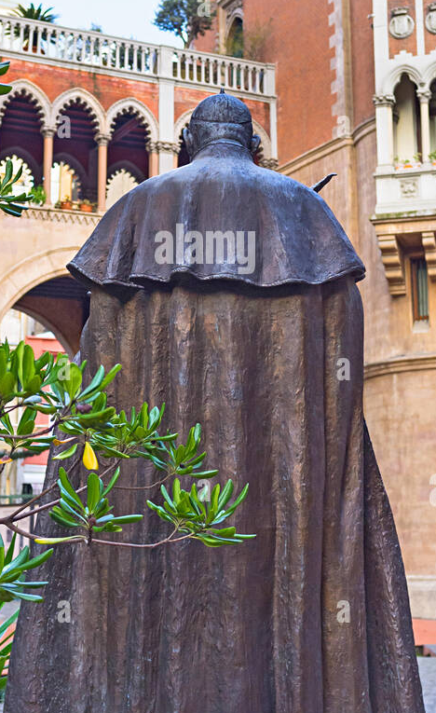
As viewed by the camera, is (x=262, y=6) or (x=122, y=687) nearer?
(x=122, y=687)

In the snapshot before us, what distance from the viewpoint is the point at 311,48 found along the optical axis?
24.1 metres

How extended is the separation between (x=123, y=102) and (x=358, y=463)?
68.2ft

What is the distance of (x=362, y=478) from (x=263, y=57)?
2326 centimetres

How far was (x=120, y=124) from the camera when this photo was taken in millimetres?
25394

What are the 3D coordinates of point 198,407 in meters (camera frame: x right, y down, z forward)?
(-0.07, 0.18, 3.89)

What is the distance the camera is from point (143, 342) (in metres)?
4.08

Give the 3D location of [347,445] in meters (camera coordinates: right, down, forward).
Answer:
(0.47, 0.32, 4.04)

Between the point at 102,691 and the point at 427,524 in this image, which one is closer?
the point at 102,691

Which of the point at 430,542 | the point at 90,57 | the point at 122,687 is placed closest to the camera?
the point at 122,687

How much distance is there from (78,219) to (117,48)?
437cm

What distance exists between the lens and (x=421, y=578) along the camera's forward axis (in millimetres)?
19675

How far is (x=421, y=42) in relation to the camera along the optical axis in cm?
2018

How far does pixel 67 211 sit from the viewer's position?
2281 centimetres

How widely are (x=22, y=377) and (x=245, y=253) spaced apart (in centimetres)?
180

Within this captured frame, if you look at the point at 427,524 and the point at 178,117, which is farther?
the point at 178,117

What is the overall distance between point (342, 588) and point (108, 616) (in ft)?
2.69

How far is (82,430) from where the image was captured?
2642 millimetres

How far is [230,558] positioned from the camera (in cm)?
374

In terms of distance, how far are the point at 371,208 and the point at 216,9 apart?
34.0ft

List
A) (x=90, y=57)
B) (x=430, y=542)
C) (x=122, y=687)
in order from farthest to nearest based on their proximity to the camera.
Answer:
(x=90, y=57) → (x=430, y=542) → (x=122, y=687)

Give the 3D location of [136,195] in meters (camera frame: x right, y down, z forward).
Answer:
(-0.31, -0.62, 4.21)

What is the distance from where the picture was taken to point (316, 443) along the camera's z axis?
3.91 meters
